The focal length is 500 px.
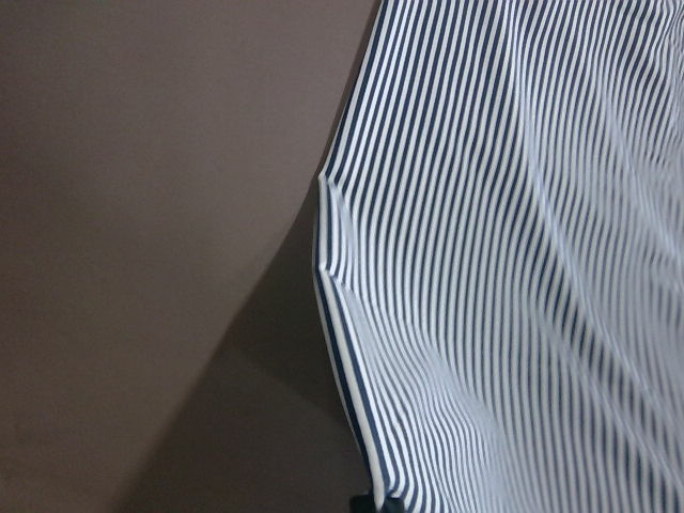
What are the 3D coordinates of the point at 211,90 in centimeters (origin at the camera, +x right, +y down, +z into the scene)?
(-6.7, -8.7, 25.4)

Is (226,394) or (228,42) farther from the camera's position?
(228,42)

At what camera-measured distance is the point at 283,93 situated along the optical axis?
0.266 metres

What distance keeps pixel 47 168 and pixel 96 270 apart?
52 millimetres

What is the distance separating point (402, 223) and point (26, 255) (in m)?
0.184

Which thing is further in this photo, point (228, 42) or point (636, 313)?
point (636, 313)

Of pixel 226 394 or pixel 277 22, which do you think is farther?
pixel 277 22

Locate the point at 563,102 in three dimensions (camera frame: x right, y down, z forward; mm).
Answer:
(148, -105, 332)

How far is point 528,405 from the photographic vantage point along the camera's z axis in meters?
0.293

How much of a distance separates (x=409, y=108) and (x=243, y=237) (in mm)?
123

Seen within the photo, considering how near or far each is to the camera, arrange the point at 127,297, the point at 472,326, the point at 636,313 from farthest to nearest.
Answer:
the point at 636,313 > the point at 472,326 > the point at 127,297

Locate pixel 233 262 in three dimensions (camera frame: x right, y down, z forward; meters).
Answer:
(-0.054, 0.001, 0.246)

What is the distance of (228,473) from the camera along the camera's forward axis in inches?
9.16

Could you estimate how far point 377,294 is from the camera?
10.19 inches

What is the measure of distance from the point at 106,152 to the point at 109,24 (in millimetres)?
65

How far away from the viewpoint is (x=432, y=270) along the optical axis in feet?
0.925

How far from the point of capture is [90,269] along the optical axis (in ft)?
0.740

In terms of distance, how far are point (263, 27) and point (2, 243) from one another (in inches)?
6.55

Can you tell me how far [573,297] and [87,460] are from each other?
276 millimetres

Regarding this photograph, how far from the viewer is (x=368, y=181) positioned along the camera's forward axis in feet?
0.896

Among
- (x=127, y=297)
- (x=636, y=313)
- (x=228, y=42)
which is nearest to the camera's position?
(x=127, y=297)

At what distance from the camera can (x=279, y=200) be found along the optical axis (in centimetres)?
25.7

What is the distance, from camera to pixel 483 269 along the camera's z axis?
11.58 inches
